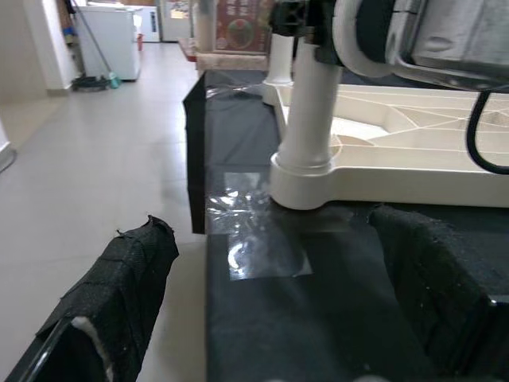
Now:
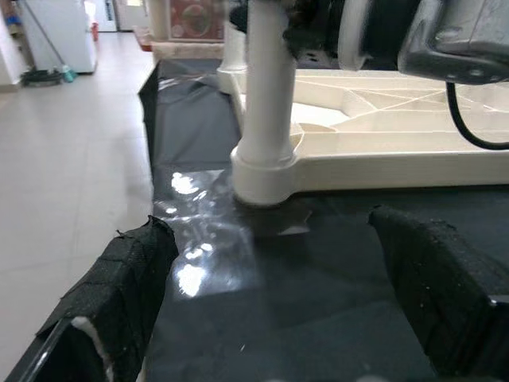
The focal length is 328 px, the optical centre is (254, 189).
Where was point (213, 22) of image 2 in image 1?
[256, 36]
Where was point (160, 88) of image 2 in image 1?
[207, 96]
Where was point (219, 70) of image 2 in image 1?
[264, 82]
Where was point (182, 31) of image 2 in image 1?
[226, 43]
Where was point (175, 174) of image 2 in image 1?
[224, 175]
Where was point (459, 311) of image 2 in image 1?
on the gripper
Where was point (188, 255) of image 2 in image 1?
[236, 249]
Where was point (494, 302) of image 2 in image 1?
on the gripper
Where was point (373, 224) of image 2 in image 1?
on the gripper
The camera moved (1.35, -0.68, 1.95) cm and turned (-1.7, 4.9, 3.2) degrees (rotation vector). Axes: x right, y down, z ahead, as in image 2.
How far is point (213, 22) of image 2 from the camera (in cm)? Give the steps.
Match in image 1: (256, 36)
Lens distortion: small
Without the rotation = (256, 36) rotated by (1.7, -4.9, -3.2) degrees = (219, 24)
Disparity in x = 219 - 213 = 6 px, too small to triangulate
Estimated depth ≈ 98.4 cm
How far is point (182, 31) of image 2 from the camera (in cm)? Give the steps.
Match in image 1: (226, 43)
Lens distortion: small
Without the rotation = (226, 43) rotated by (1.7, -4.9, -3.2) degrees = (188, 32)
Disparity in x = 188 - 182 = 6 px, too small to triangulate
Estimated depth ≈ 97.2 cm
